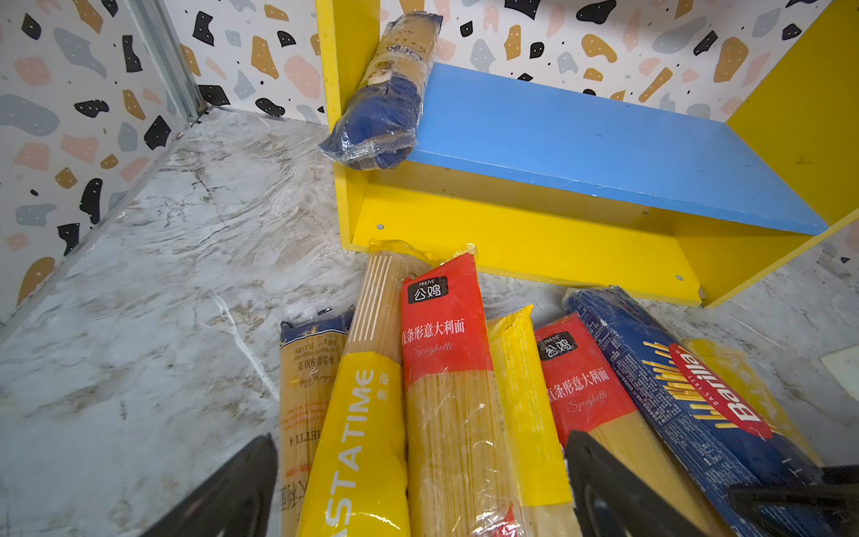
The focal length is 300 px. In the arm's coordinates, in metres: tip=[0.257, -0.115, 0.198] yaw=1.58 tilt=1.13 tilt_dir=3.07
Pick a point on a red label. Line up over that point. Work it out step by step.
Red label: at (588, 398)
Where the gripper would land: (387, 497)
Offset right in the image ≈ 0.183 m
Offset up in the image ≈ 0.073 m
Image right, in the arm's axes = (cos(yaw), sin(yaw)) = (cos(1.58), sin(1.58)) = (-0.009, 1.000)
Image up, in the arm's axes = (-sin(yaw), cos(yaw)) = (-1.000, -0.009)
Move = offset right * image right + offset up * image up = 0.183 * (-0.009, 1.000) + 0.073 * (-1.000, -0.009) = (-0.075, 0.182) m
Goal = tip + move = (0.257, -0.115) + (-0.075, 0.182) = (0.182, 0.067) m
Length of the move = sqrt((-0.075)^2 + 0.182^2) = 0.197 m
Lined up already (within 0.02 m)? 0.197 >= 0.02, so no
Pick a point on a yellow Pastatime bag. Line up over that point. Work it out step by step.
Yellow Pastatime bag: at (356, 502)
Where the gripper would land: (387, 497)
Offset right in the image ≈ -0.020 m
Offset up in the image ≈ -0.003 m
Image right, in the arm's axes = (cos(yaw), sin(yaw)) = (cos(1.58), sin(1.58)) = (-0.009, 1.000)
Image up, in the arm's axes = (-sin(yaw), cos(yaw)) = (-1.000, -0.009)
Move = offset right * image right + offset up * image up = -0.020 * (-0.009, 1.000) + (-0.003) * (-1.000, -0.009) = (0.003, -0.020) m
Goal = tip + move = (0.257, -0.115) + (0.003, -0.020) = (0.260, -0.135) m
Length of the move = sqrt(0.003^2 + (-0.020)^2) = 0.02022 m
Lined up already (within 0.02 m)? 0.02022 >= 0.02, so no
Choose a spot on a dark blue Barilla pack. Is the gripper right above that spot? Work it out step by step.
Dark blue Barilla pack: at (729, 448)
Where the gripper would land: (387, 497)
Offset right in the image ≈ 0.255 m
Offset up in the image ≈ 0.027 m
Image right, in the arm's axes = (cos(yaw), sin(yaw)) = (cos(1.58), sin(1.58)) = (-0.009, 1.000)
Image up, in the arm's axes = (-sin(yaw), cos(yaw)) = (-1.000, -0.009)
Move = offset right * image right + offset up * image up = 0.255 * (-0.009, 1.000) + 0.027 * (-1.000, -0.009) = (-0.029, 0.255) m
Goal = tip + move = (0.257, -0.115) + (-0.029, 0.255) = (0.228, 0.140) m
Length of the move = sqrt((-0.029)^2 + 0.255^2) = 0.257 m
Lined up (within 0.02 m)? 0.257 >= 0.02, so no
